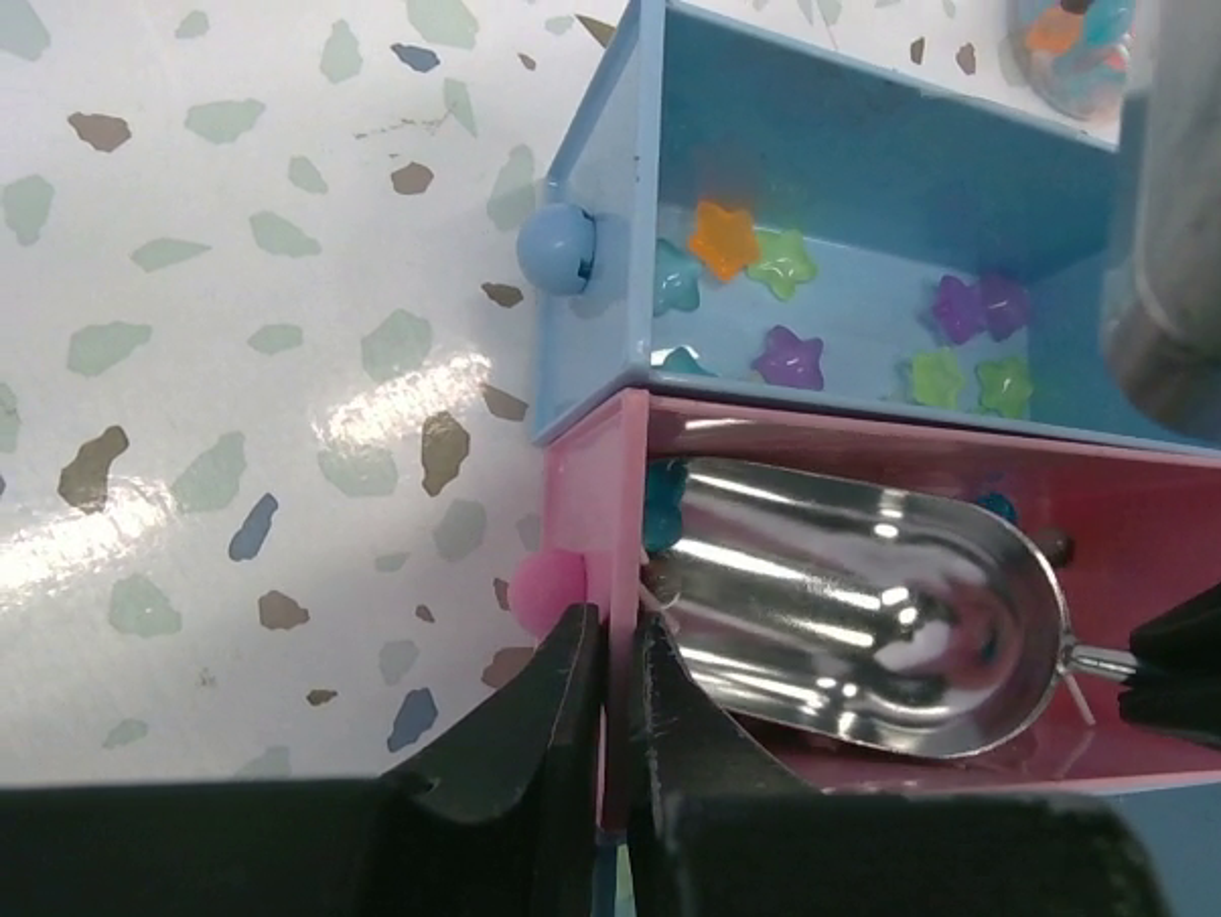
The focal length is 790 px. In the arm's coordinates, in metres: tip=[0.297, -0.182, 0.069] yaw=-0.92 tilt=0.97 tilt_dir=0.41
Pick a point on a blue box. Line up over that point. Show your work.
Blue box: at (913, 183)
Spot straight below the gripper: (551, 606)
Gap right in the image ≈ 0.085 m
Gap up in the image ≈ 0.110 m
Image right, in the arm's axes = (cos(yaw), sin(yaw)) = (cos(-0.92), sin(-0.92)) = (0.606, -0.796)
Image up, in the arm's axes = (-sin(yaw), cos(yaw)) = (0.796, 0.606)
Move = gap right × image right + gap up × image up = 0.085 × (0.606, -0.796) + 0.110 × (0.796, 0.606) = (0.139, -0.001) m
New position = tip + move = (0.297, -0.182) + (0.139, -0.001) = (0.436, -0.183) m
Distance to move = √(0.139² + (-0.001)²) = 0.139 m
Lined up before moving (within 0.02 m)? 0.139 ≥ 0.02, so no
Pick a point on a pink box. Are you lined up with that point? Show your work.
Pink box: at (1161, 526)
Spot straight below the gripper: (551, 606)
Gap right in the image ≈ 0.151 m
Gap up in the image ≈ 0.022 m
Image right, in the arm's axes = (cos(yaw), sin(yaw)) = (cos(-0.92), sin(-0.92)) = (0.606, -0.796)
Image up, in the arm's axes = (-sin(yaw), cos(yaw)) = (0.796, 0.606)
Move = gap right × image right + gap up × image up = 0.151 × (0.606, -0.796) + 0.022 × (0.796, 0.606) = (0.109, -0.107) m
New position = tip + move = (0.297, -0.182) + (0.109, -0.107) = (0.406, -0.289) m
Distance to move = √(0.109² + (-0.107)²) = 0.153 m
Lined up (within 0.02 m)? 0.153 ≥ 0.02, so no
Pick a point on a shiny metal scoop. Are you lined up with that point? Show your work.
Shiny metal scoop: at (848, 609)
Spot straight below the gripper: (551, 606)
Gap right in the image ≈ 0.058 m
Gap up in the image ≈ 0.001 m
Image right, in the arm's axes = (cos(yaw), sin(yaw)) = (cos(-0.92), sin(-0.92)) = (0.606, -0.796)
Image up, in the arm's axes = (-sin(yaw), cos(yaw)) = (0.796, 0.606)
Move = gap right × image right + gap up × image up = 0.058 × (0.606, -0.796) + 0.001 × (0.796, 0.606) = (0.036, -0.046) m
New position = tip + move = (0.297, -0.182) + (0.036, -0.046) = (0.333, -0.228) m
Distance to move = √(0.036² + (-0.046)²) = 0.058 m
Lined up (within 0.02 m)? 0.058 ≥ 0.02, so no
